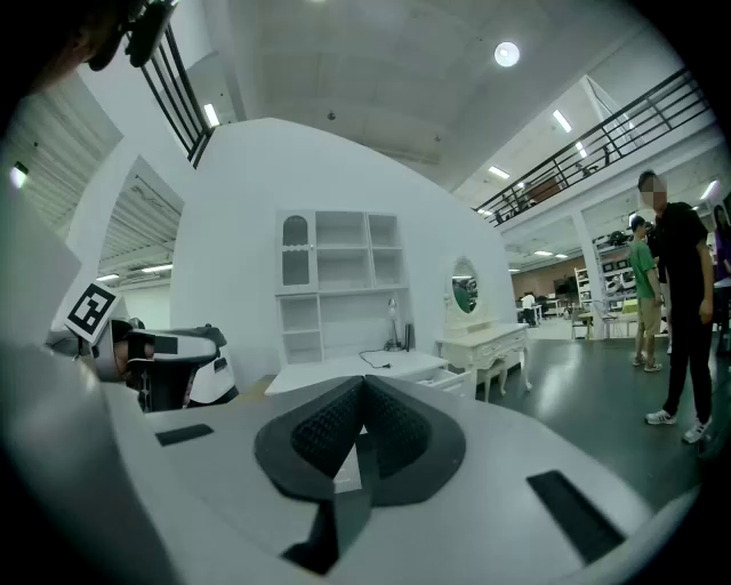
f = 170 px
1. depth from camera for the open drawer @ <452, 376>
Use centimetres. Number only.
83.6
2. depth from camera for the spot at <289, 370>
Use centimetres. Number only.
102.6
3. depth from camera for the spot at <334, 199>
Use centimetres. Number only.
151.6
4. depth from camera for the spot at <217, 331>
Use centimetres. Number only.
94.5
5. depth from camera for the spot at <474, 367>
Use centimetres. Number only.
118.4
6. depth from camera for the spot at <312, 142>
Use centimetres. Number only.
158.2
